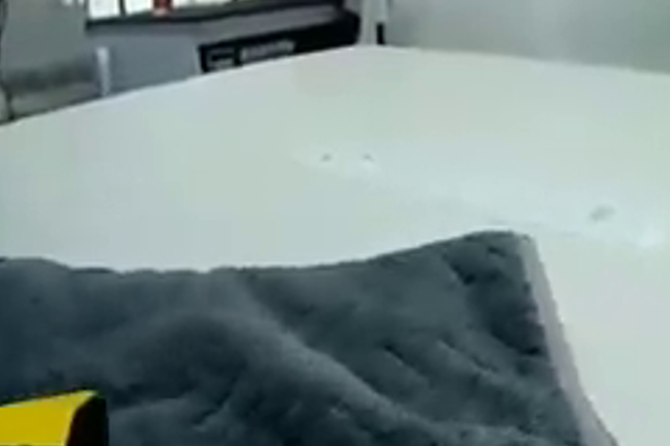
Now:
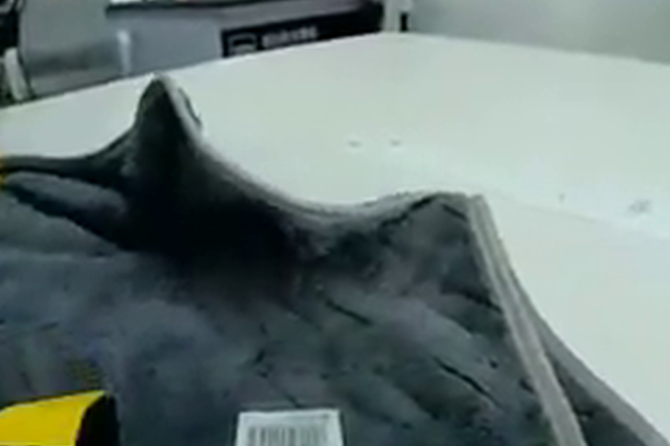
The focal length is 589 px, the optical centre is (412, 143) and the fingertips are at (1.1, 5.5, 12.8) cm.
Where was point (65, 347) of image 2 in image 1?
[66, 363]
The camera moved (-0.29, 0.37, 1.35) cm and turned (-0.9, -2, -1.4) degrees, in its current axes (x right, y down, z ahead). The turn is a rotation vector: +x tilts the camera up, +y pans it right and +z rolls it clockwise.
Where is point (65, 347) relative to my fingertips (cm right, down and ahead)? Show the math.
In image 1: (66, 363)
Lens distortion: too large to triangulate
Depth by eye ≈ 18.1 cm
Right of the camera ≈ -12.9 cm
Down from the camera ≈ 7.6 cm
Offset = (right, down, depth) - fingertips = (-12.9, 7.6, 18.1) - (1.1, 5.5, 12.8) = (-14.0, 2.1, 5.3) cm
Between the fingers? no
